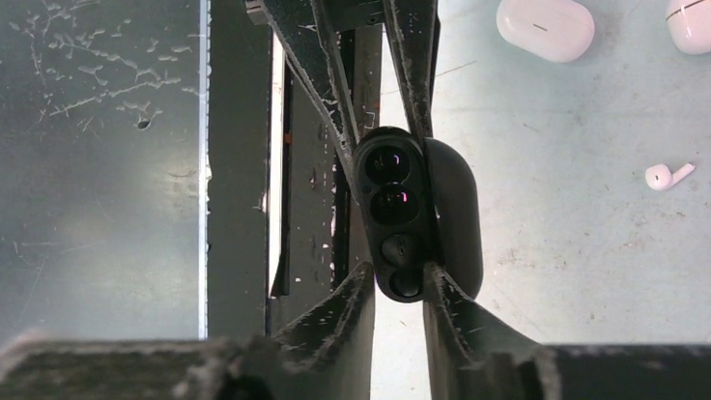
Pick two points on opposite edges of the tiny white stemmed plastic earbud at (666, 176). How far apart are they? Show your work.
Real span ≈ 2.8 cm
Endpoints: (645, 177), (686, 176)
Span in the image = √((686 - 645)² + (177 - 176)²) = 41 px
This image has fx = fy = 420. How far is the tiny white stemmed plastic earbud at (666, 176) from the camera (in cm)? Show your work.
Distance from the camera = focal length × real span / span in the image = 420 × 2.8 / 41 = 28.7 cm
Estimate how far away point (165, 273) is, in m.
0.379
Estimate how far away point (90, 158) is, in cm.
39.1
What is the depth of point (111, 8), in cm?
37.5
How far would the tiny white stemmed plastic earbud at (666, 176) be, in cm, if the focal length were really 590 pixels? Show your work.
Distance from the camera = focal length × real span / span in the image = 590 × 2.8 / 41 = 40.3 cm
